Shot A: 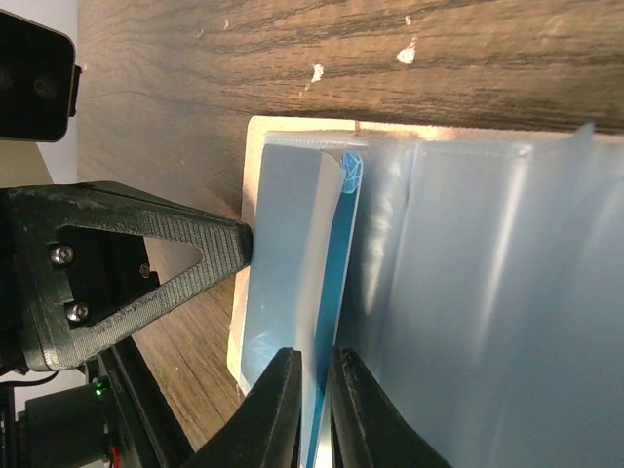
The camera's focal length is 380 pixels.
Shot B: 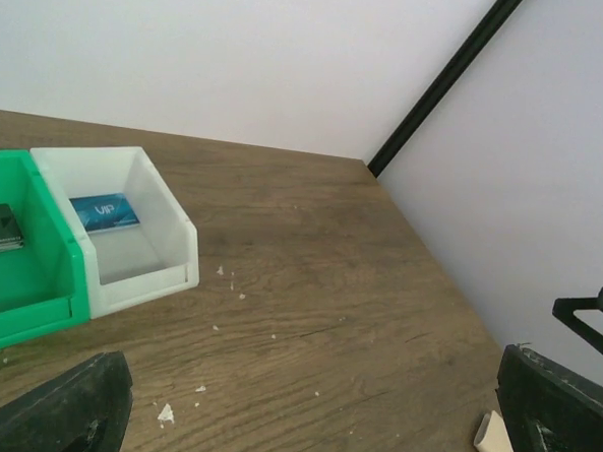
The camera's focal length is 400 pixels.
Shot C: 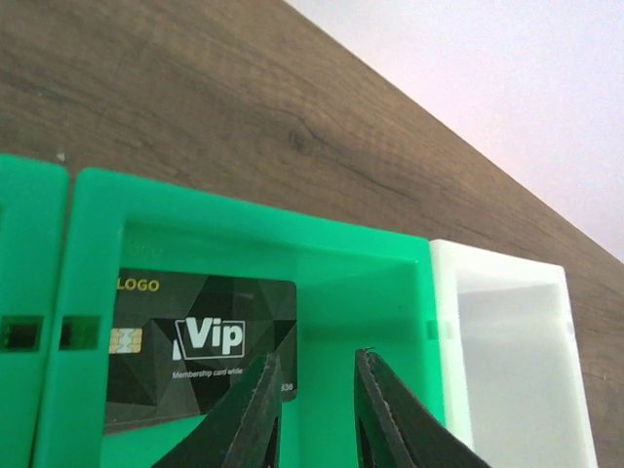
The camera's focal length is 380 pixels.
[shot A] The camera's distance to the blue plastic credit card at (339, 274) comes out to 3.7in.
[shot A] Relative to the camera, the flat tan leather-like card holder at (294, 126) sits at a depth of 4.9in.
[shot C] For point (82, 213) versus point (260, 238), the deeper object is point (260, 238).
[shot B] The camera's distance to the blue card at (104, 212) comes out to 19.3in.
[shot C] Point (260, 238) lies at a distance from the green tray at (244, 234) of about 0.2in.
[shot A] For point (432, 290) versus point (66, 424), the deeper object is point (66, 424).
